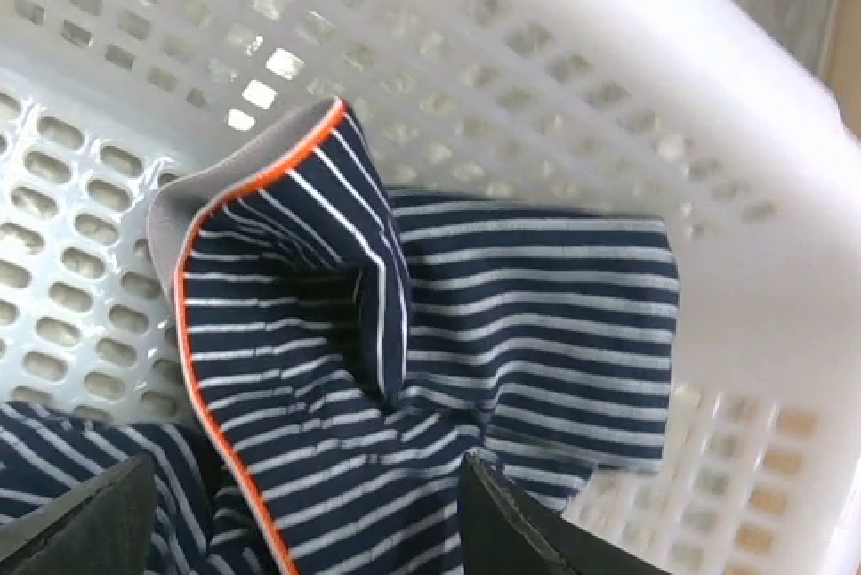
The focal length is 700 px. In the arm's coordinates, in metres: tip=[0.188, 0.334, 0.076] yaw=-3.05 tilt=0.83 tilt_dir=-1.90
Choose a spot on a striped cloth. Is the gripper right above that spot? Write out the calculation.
Striped cloth: at (374, 333)
Spot straight below the gripper: (300, 476)
Gap right in the picture ≈ 0.021 m
Gap up in the picture ≈ 0.029 m
Picture right, in the arm's axes = (cos(yaw), sin(yaw)) = (cos(-3.05), sin(-3.05)) = (-0.996, -0.091)
Picture up, in the arm's axes = (-sin(yaw), cos(yaw)) = (0.091, -0.996)
Move = gap right · picture right + gap up · picture up = 0.021 · (-0.996, -0.091) + 0.029 · (0.091, -0.996) = (-0.018, -0.031) m
New position = tip + move = (0.188, 0.334) + (-0.018, -0.031) = (0.170, 0.303) m
Distance to move = √((-0.018)² + (-0.031)²) = 0.036 m
Lined up (within 0.02 m)? 0.036 ≥ 0.02, so no
